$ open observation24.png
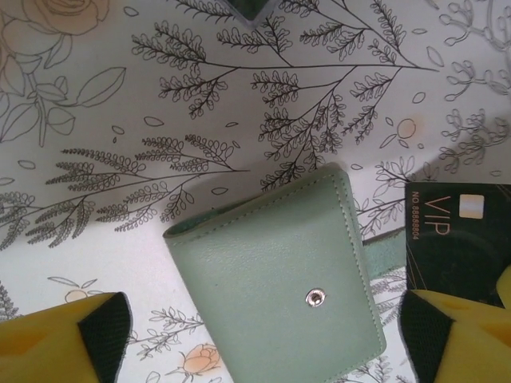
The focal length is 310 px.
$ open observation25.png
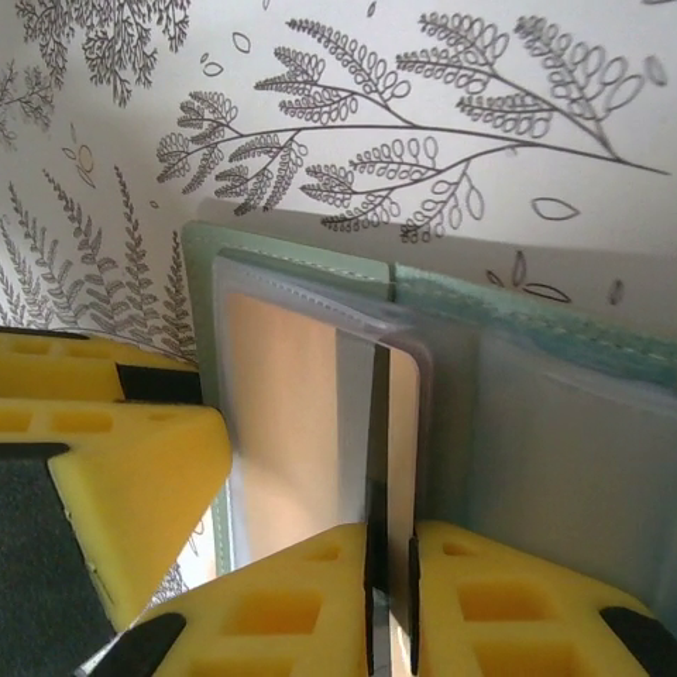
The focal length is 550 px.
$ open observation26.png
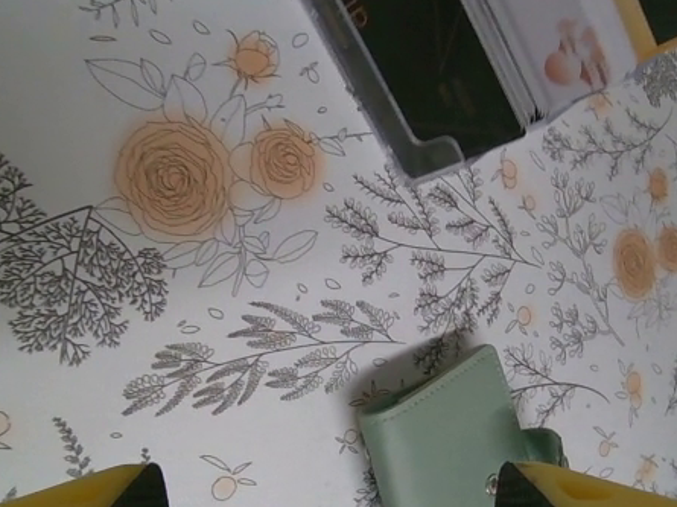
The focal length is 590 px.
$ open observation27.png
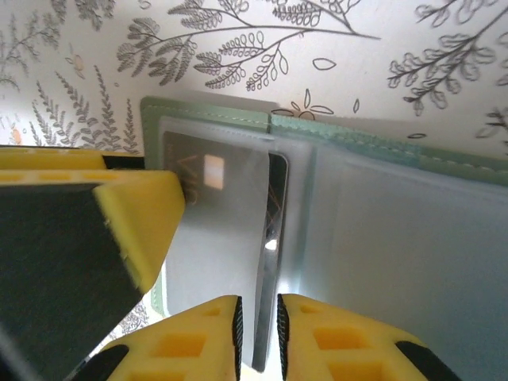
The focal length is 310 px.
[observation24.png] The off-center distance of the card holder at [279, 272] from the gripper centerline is 0.3 inches right.
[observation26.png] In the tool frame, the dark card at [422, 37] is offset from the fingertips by 1.3 inches right, 2.2 inches up and 6.2 inches forward.
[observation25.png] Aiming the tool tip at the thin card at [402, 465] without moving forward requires 0.1 inches right and 0.7 inches up.
